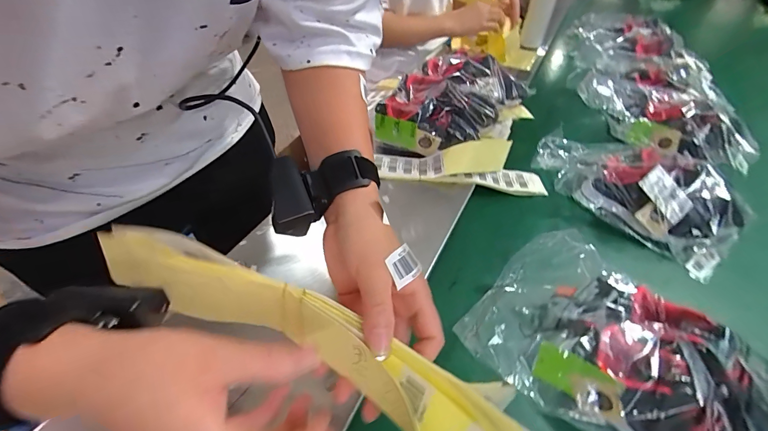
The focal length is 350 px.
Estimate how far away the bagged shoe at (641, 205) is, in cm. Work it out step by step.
Edges: (555, 129), (734, 243)
Real size parallel to the image plane: about 36.2 cm
Size in the image = sqrt((734 - 555)^2 + (243 - 129)^2) = 212 px
Depth = focal length * real size / size in the image = 350 * 36.2 / 212 = 59.8 cm
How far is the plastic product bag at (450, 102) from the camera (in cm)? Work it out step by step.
Edges: (381, 152), (507, 72)
Real size parallel to the image plane: about 28.9 cm
Size in the image = sqrt((507 - 381)^2 + (152 - 72)^2) = 149 px
Depth = focal length * real size / size in the image = 350 * 28.9 / 149 = 67.9 cm
